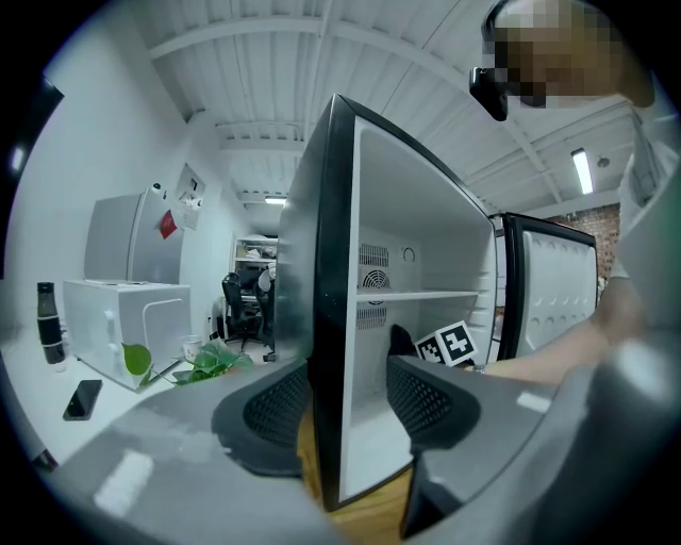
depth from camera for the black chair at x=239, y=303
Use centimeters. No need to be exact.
216 cm.

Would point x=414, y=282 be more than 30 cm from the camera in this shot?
Yep.

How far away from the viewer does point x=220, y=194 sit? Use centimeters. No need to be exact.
195 cm.

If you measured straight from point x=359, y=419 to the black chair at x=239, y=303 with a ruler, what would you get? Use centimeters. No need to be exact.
253 cm.

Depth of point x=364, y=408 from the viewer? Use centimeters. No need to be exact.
28 cm.

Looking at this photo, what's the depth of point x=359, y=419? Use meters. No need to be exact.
0.25 m.

